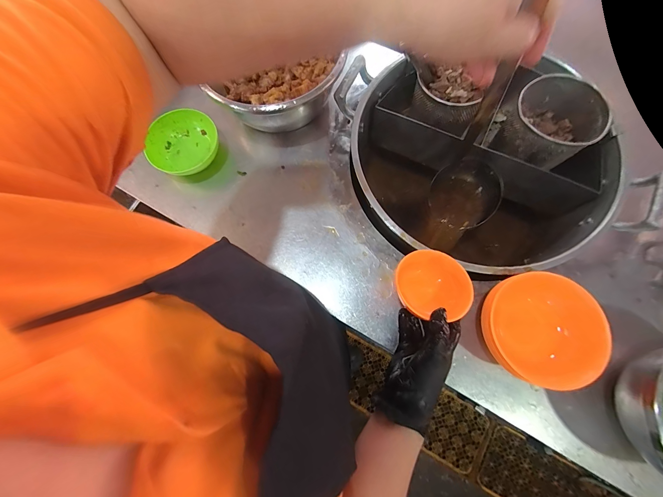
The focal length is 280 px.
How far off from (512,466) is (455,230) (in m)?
1.309

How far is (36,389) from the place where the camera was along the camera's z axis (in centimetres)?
11.7

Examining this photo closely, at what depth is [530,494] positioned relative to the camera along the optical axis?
1.211 metres

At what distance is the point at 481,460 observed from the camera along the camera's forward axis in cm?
121.9

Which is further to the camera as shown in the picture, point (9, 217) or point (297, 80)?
point (297, 80)

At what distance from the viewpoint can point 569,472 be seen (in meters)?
1.165

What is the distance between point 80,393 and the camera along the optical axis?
0.128m

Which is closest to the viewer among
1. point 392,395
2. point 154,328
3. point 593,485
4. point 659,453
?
point 154,328

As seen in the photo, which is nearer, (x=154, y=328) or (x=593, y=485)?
(x=154, y=328)

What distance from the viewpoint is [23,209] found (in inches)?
5.52

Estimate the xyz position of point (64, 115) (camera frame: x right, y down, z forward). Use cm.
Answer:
(-15.6, -7.8, 16.4)

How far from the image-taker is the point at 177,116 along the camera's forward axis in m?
0.536

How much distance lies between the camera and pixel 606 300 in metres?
0.484

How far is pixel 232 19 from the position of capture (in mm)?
202

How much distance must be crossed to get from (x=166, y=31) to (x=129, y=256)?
0.163 m

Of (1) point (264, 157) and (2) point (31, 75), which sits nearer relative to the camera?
(2) point (31, 75)

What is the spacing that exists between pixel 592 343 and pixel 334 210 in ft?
1.399

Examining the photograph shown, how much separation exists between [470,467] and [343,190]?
54.51 inches

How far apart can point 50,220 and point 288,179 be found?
1.371 feet

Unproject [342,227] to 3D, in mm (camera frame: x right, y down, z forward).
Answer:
(20, -39, 517)

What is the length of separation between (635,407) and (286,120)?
694mm

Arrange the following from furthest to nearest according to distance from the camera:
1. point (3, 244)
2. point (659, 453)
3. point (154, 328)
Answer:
point (659, 453) → point (154, 328) → point (3, 244)

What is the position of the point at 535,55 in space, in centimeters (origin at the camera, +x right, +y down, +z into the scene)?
(16.8, -15.9, 23.2)
